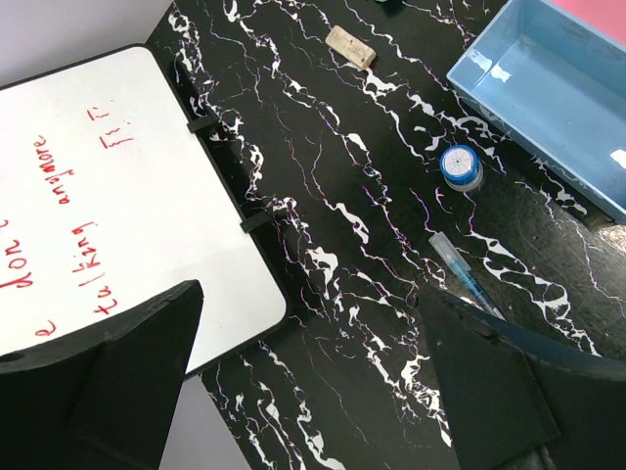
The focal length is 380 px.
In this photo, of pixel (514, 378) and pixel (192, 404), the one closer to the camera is pixel (514, 378).
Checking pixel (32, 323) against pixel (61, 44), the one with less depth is pixel (32, 323).
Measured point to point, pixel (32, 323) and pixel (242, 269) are 20.7cm apart.
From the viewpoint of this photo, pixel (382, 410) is 38.4cm away.
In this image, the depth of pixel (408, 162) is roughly 37.2cm.
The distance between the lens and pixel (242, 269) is 40.2cm.
